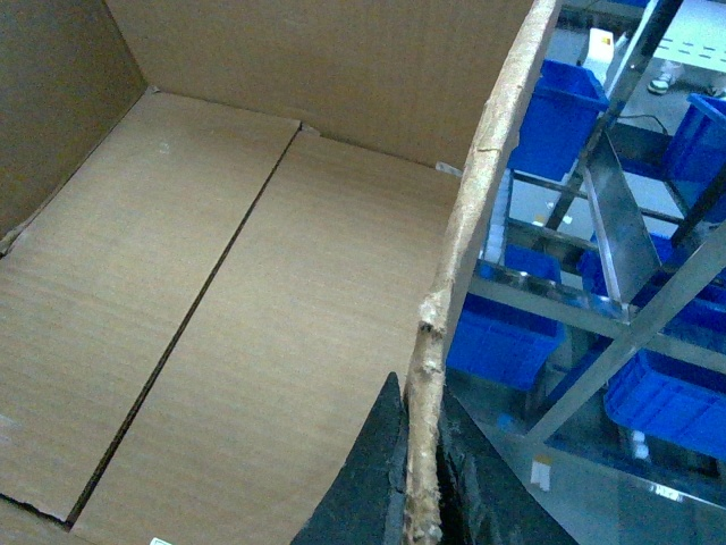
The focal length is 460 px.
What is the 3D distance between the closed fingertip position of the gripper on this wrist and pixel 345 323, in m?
0.179

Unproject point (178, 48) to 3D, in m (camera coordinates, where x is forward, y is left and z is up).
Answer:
(0.328, 0.139, 0.169)

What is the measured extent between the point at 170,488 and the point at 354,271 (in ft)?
0.522

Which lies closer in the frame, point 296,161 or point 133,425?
point 133,425

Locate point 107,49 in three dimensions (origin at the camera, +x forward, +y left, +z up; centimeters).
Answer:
(32.1, 18.7, 16.4)

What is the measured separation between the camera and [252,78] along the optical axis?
0.330 m

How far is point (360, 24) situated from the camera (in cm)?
26.1

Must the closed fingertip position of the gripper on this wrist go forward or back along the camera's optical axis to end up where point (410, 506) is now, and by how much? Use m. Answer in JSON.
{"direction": "back", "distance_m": 0.031}

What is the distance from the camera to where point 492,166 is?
9.2 cm

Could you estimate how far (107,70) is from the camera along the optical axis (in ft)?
1.070

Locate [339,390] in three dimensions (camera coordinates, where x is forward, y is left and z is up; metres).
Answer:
(0.258, 0.017, -0.062)

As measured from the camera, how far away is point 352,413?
25.1 centimetres

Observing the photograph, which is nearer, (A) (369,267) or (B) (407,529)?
(B) (407,529)

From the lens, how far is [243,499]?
0.230m

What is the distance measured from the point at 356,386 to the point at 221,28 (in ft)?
0.823

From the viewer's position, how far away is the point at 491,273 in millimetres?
653

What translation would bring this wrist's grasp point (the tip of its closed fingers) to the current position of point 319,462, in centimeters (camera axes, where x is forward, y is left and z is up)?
(13.8, 3.6, -7.3)

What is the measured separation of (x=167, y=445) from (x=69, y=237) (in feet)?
0.525

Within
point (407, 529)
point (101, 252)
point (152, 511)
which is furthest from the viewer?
point (101, 252)

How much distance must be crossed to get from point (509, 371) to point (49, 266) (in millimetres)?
900

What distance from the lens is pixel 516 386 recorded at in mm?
1018

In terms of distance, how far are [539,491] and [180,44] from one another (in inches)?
49.45

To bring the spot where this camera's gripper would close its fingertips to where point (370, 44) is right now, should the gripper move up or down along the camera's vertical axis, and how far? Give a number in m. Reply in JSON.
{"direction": "up", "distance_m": 0.163}

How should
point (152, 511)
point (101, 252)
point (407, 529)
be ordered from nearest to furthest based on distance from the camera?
1. point (407, 529)
2. point (152, 511)
3. point (101, 252)

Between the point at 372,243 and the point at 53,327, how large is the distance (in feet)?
0.660

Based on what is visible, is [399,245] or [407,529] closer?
[407,529]

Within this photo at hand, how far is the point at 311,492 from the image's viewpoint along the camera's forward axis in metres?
0.232
